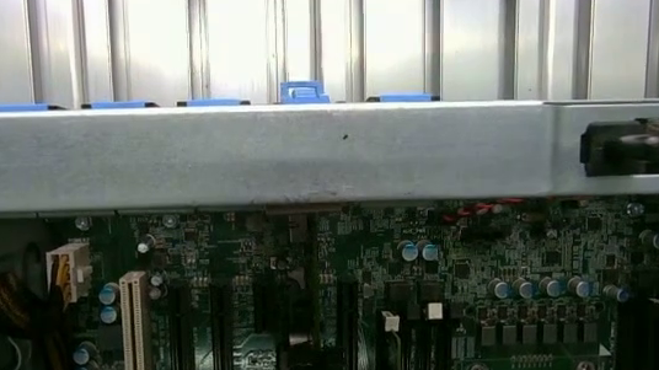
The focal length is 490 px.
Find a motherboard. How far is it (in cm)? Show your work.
Location: (480, 305)
Endpoints: (74, 332), (617, 327)
Size in pixels = √((617 − 74)² + (332 − 327)²) = 543 px
Actual size ≈ 27.2 cm
Depth = focal length × actual size / size in pixels = 490 × 27.2 / 543 = 24.5 cm
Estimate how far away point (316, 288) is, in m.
0.236
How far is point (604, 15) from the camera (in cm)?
24.8
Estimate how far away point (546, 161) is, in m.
0.084
